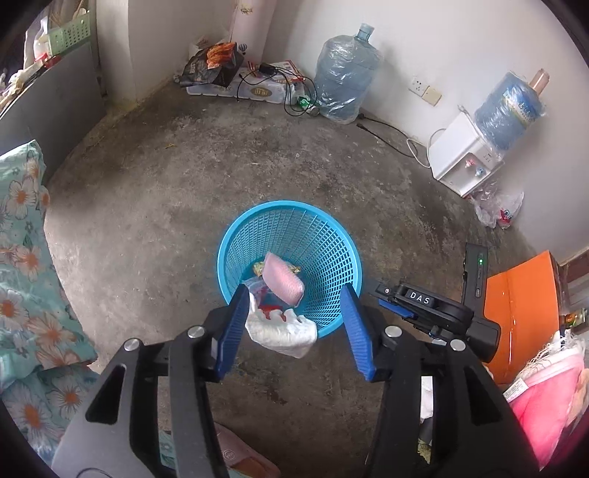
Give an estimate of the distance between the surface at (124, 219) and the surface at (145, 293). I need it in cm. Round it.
Just about 23 cm.
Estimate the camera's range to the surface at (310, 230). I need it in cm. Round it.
Looks like 47 cm.
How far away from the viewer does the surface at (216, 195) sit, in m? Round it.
I'd say 0.63 m.
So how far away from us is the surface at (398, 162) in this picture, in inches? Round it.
38 in or so.
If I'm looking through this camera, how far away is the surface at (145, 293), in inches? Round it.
Close to 18 in.
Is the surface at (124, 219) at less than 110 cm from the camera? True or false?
True.
